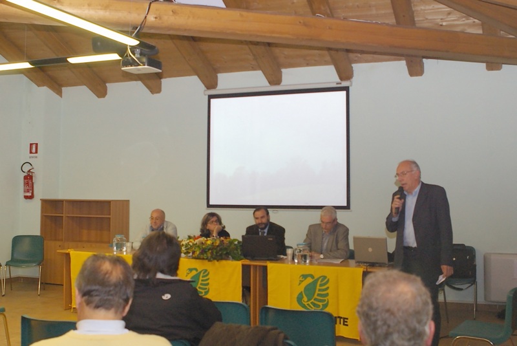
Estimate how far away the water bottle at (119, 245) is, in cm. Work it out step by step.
Opposite edges: (119, 234), (119, 254)
Physical size ≈ 23.5 cm
Apparent size = 254 - 234 = 20 px
Focal length ≈ 530 px
Depth = focal length · physical size / apparent size = 530 · 23.5 / 20 = 622.8 cm
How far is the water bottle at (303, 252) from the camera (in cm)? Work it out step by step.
Opposite edges: (302, 242), (302, 263)
Physical size ≈ 21.8 cm
Apparent size = 263 - 242 = 21 px
Depth = focal length · physical size / apparent size = 530 · 21.8 / 21 = 550.2 cm
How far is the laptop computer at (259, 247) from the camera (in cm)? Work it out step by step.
Opposite edges: (241, 247), (277, 247)
Physical size ≈ 38.6 cm
Apparent size = 277 - 241 = 36 px
Depth = focal length · physical size / apparent size = 530 · 38.6 / 36 = 568.3 cm
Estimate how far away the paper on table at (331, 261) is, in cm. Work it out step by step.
Opposite edges: (317, 260), (343, 261)
Physical size ≈ 28.4 cm
Apparent size = √((343 - 317)² + (261 - 260)²) = 26 px
Depth = focal length · physical size / apparent size = 530 · 28.4 / 26 = 578.9 cm
